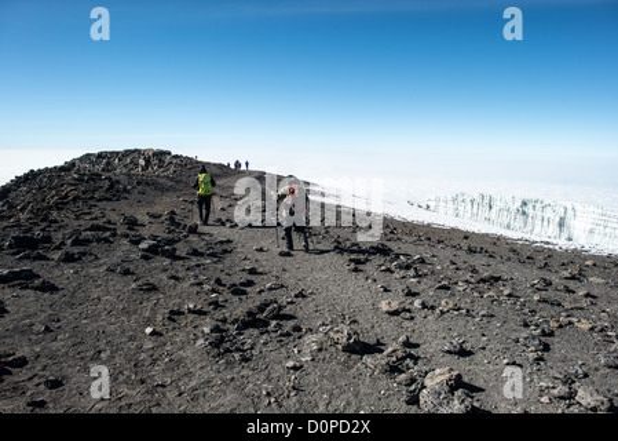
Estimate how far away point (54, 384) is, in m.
4.441
